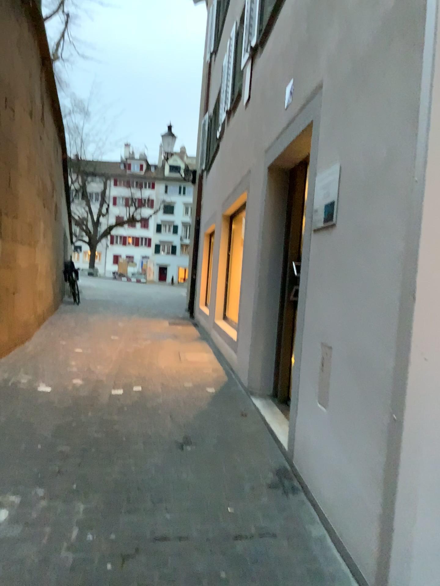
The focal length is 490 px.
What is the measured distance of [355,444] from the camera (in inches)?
79.1

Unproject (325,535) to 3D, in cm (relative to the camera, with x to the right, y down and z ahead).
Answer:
(47, 111, 219)

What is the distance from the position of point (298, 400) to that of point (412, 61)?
188cm

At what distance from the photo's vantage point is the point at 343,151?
2.41m

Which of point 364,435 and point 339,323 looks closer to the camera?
point 364,435

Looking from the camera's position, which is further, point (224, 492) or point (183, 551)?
point (224, 492)

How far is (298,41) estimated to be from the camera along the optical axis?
345cm

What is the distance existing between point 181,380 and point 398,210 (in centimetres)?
338

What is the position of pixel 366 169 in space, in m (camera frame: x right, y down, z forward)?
(0.63, -0.50, 2.11)

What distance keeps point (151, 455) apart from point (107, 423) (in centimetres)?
65

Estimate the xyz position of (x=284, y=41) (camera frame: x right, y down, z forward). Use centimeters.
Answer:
(53, -201, 400)

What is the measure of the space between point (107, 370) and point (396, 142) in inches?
143

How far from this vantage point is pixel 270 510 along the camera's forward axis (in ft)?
7.86

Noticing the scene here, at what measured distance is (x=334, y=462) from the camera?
222cm

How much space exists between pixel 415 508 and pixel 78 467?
185 cm

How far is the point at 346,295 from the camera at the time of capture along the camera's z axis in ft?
7.35

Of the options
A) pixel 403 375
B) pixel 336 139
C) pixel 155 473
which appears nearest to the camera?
pixel 403 375

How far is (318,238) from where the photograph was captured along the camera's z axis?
2668mm

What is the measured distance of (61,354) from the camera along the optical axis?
4.93 m

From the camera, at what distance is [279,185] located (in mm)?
4410

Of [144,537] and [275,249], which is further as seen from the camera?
[275,249]

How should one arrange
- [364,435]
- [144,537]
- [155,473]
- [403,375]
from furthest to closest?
[155,473] > [144,537] > [364,435] > [403,375]

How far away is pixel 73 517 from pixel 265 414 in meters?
1.80
